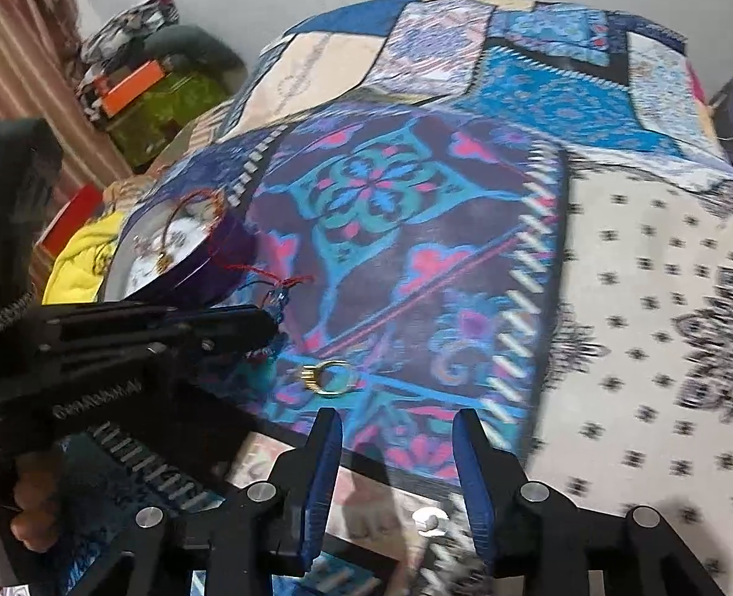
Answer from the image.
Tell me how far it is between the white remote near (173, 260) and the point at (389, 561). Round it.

There isn't a white remote in this view.

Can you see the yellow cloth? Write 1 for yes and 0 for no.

1

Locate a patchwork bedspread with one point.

(679, 264)

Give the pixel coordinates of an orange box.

(128, 93)

